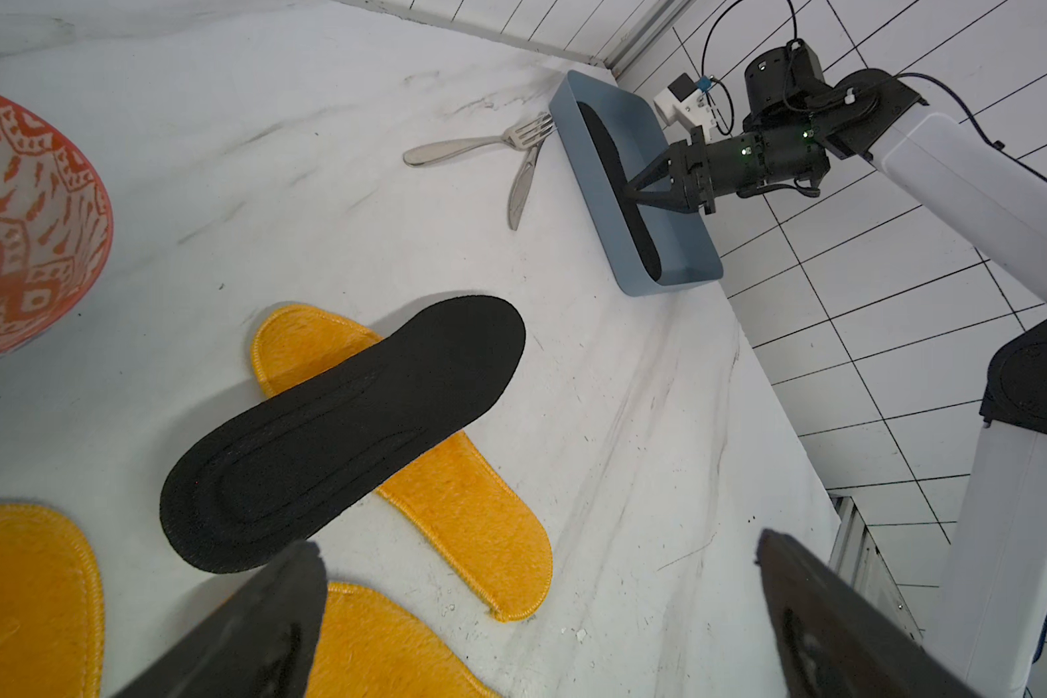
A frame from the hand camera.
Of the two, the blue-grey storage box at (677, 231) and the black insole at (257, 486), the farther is the blue-grey storage box.
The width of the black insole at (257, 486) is 2.6 inches.
